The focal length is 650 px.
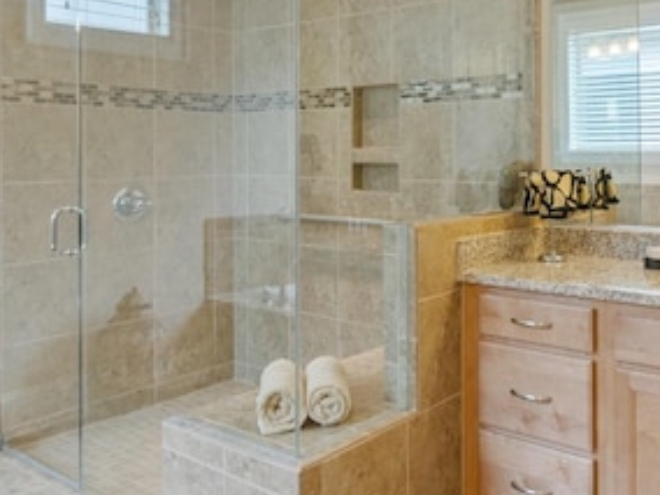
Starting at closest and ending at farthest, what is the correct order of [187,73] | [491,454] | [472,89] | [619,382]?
[619,382]
[491,454]
[472,89]
[187,73]

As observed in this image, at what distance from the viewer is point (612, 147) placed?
7.49 ft

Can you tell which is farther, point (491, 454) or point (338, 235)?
point (338, 235)

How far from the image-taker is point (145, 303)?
3181mm

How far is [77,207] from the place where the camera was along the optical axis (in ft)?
9.87

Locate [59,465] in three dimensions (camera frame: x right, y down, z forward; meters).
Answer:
(-1.00, 0.82, 2.94)

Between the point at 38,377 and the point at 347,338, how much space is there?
4.93ft

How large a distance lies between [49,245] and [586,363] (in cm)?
228

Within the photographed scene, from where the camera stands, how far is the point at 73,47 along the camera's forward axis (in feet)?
9.59

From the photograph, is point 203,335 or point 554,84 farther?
point 203,335

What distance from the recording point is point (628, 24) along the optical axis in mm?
2162

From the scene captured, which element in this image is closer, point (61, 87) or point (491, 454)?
point (491, 454)

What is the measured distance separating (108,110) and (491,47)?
1.66 metres

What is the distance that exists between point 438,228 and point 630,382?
719 millimetres

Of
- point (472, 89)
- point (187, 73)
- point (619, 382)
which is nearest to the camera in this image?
point (619, 382)

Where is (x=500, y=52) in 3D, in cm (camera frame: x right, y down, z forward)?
(69, -78, 248)

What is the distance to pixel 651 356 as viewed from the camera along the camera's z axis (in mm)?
1696

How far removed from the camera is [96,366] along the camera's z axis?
3150 mm

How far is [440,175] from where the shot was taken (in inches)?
102

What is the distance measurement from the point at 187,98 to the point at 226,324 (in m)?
1.00

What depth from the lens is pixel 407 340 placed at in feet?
6.69

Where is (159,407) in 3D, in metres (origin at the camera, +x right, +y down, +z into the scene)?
(-0.69, 0.66, 3.12)

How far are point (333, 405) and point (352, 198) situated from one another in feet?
3.38
